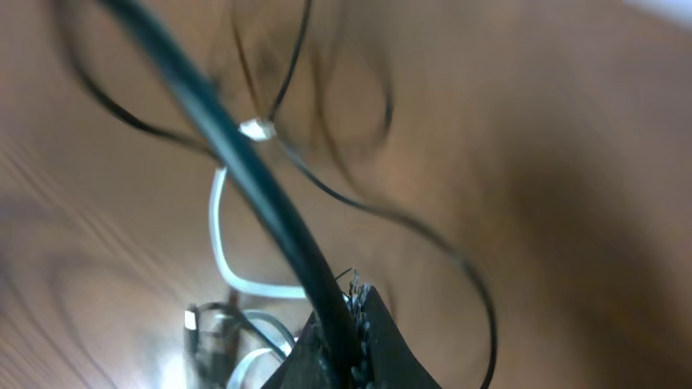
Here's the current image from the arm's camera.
When the spot at (x=35, y=138) and the spot at (x=409, y=302) are compared by camera distance, the farther is the spot at (x=35, y=138).
The range offset of the spot at (x=669, y=144) beyond the spot at (x=467, y=348) is 5.4 cm.
As the crow flies, the spot at (x=159, y=326) to the spot at (x=409, y=302) is 21.3 cm.
As far as I can tell, the spot at (x=481, y=279) is 30.4 cm from the camera.
Seen from the camera, the spot at (x=159, y=326) lies at a depth of 29.4 cm.
The distance between the lens and the spot at (x=64, y=189) is 33.3 cm.
The real-world distance between the spot at (x=669, y=144) and the spot at (x=481, y=279) is approximately 23.8 cm.
